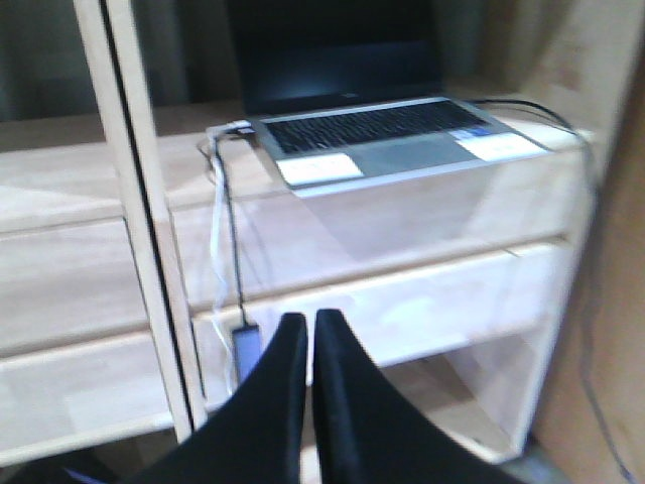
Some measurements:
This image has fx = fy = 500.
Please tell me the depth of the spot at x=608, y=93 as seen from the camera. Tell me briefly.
In this image, the depth of the spot at x=608, y=93 is roughly 64.9 centimetres.

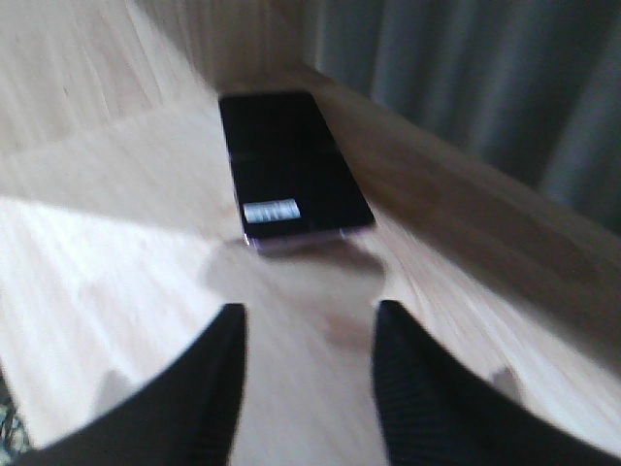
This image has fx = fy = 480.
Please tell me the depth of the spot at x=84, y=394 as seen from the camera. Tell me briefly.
In this image, the depth of the spot at x=84, y=394 is roughly 20.9 centimetres.

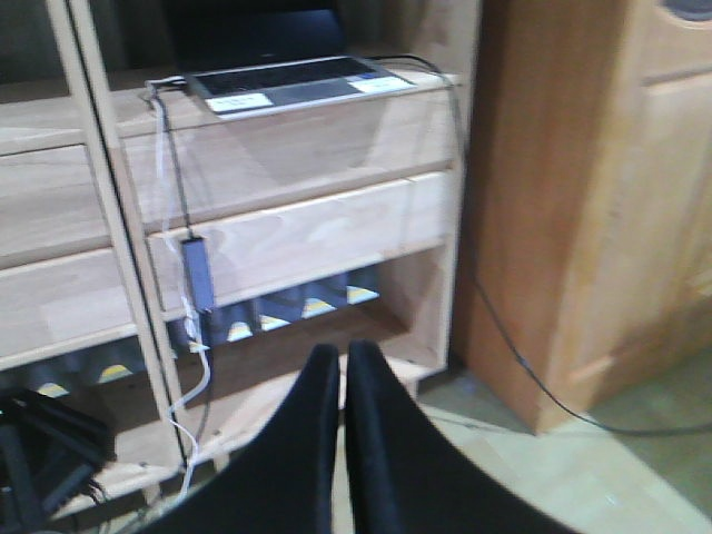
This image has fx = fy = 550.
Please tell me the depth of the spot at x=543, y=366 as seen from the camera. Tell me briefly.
In this image, the depth of the spot at x=543, y=366 is roughly 115.7 centimetres.

